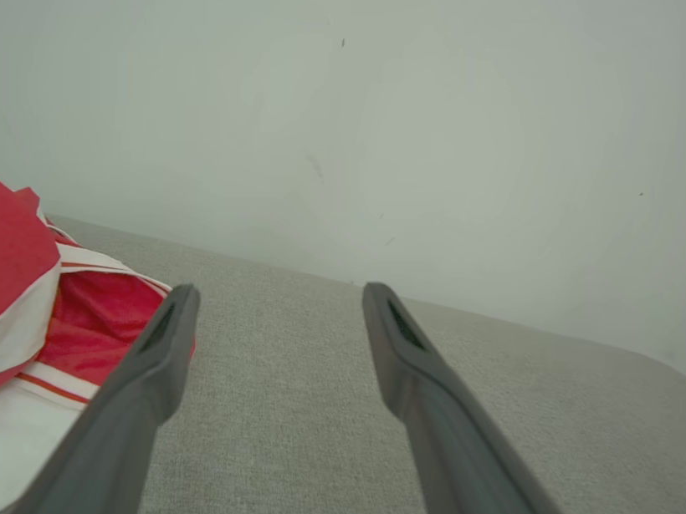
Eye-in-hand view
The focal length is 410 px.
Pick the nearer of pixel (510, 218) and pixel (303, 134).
Pixel (303, 134) is closest.
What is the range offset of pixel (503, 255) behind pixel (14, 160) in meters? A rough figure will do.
Pixel (503, 255) is 0.26 m farther back.
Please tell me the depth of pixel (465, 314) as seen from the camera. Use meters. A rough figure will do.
Roughly 0.52 m.
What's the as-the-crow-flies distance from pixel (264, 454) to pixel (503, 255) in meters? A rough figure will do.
Around 0.63 m.
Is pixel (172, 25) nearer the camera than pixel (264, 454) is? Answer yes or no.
No
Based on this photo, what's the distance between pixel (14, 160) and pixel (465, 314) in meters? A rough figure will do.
About 0.63 m apart.
